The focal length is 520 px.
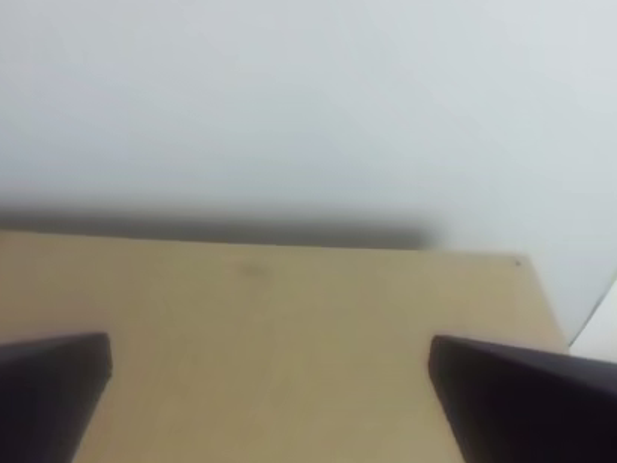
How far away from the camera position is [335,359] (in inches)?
17.40

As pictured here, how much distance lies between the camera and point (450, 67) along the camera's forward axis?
0.54 meters

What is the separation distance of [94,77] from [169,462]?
41.2 cm

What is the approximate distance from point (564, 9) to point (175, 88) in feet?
1.48

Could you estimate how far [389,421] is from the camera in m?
0.40

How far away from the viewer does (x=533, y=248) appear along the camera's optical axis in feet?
2.41

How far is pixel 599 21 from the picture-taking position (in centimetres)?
50.1

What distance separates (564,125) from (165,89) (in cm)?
49.1

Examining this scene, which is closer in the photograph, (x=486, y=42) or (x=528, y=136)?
(x=486, y=42)

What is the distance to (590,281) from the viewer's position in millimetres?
797

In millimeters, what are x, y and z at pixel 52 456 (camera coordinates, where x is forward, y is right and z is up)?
(77, -44, -40)

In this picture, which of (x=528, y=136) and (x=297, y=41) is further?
(x=528, y=136)

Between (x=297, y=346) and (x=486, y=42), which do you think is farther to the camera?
(x=486, y=42)

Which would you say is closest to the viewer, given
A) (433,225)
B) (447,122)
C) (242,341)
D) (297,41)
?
(242,341)

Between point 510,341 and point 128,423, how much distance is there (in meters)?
0.35

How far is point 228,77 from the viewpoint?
0.54 m

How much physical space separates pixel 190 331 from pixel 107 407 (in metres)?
0.10

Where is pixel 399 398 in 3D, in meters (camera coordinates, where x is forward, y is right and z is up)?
(0.417, 0.077, -0.141)

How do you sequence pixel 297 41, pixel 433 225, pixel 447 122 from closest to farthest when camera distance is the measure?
pixel 297 41
pixel 447 122
pixel 433 225

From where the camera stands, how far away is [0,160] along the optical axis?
59.0 cm

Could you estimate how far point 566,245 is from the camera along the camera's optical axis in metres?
0.73

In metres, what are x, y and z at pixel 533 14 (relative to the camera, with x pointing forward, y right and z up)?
(0.500, 0.253, 0.237)

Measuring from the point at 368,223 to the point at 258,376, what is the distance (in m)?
0.32
